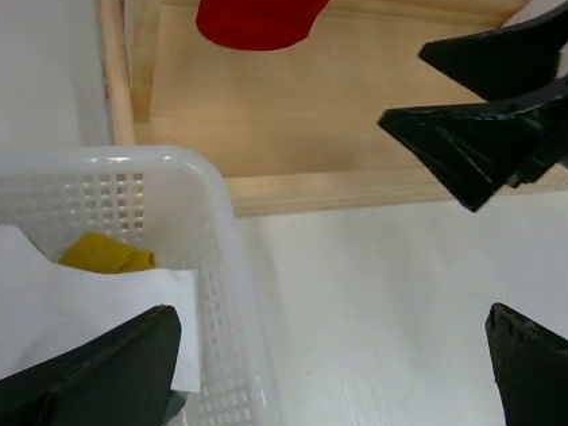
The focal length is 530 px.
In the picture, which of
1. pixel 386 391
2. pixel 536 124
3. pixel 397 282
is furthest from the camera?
pixel 397 282

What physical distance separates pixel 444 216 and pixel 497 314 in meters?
0.40

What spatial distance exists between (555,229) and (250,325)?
0.40 meters

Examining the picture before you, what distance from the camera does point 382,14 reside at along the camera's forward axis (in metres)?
0.59

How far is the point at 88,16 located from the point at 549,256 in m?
0.51

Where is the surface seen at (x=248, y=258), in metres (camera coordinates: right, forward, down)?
(-0.029, 0.451, 0.039)

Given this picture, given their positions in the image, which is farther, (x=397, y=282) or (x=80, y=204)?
(x=397, y=282)

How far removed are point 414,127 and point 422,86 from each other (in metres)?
0.29

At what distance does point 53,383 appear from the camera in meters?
0.09

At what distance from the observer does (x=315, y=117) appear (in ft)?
1.71

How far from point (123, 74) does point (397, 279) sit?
29.0 centimetres

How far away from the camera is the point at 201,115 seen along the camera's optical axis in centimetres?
48.7

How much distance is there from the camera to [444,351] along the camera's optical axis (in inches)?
18.40

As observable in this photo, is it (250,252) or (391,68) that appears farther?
(391,68)

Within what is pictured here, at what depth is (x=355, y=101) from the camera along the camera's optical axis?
21.35 inches

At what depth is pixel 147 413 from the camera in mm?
126

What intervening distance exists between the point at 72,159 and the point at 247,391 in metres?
0.18

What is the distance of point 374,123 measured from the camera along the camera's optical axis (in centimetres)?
53.9

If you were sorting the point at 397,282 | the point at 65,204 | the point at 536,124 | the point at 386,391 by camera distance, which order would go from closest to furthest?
the point at 536,124 < the point at 65,204 < the point at 386,391 < the point at 397,282

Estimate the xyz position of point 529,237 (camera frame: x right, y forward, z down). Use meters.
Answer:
(0.263, 0.544, 0.026)

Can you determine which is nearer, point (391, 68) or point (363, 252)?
point (363, 252)

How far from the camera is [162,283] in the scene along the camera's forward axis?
348 millimetres

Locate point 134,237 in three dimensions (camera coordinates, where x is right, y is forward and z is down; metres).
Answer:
(-0.113, 0.409, 0.020)
